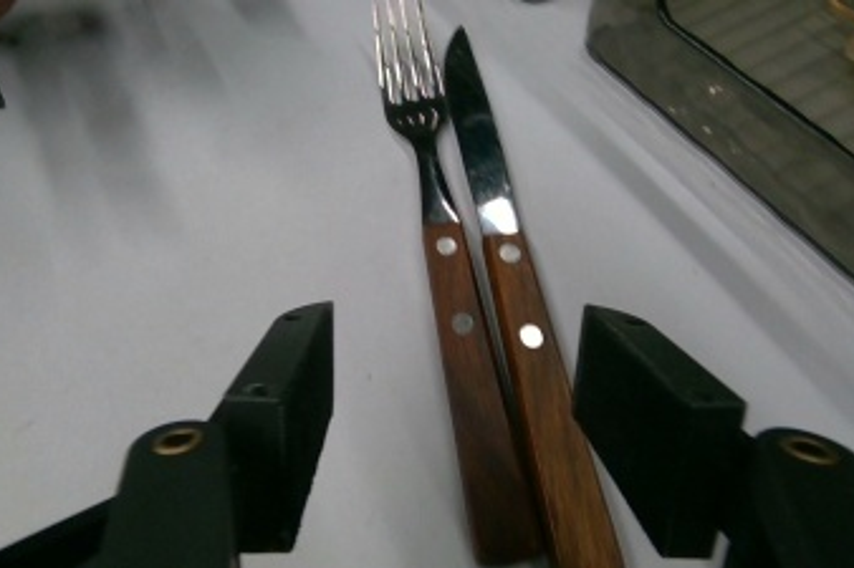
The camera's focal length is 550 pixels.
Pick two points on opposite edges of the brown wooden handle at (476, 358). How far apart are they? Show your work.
Actual span ~ 9.4 cm
Opposite edges: (454, 226), (510, 562)
Span in the image = sqrt((510 - 454)**2 + (562 - 226)**2) = 341 px
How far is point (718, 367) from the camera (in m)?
0.147
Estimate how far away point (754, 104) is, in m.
0.153
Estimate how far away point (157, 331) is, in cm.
17.8
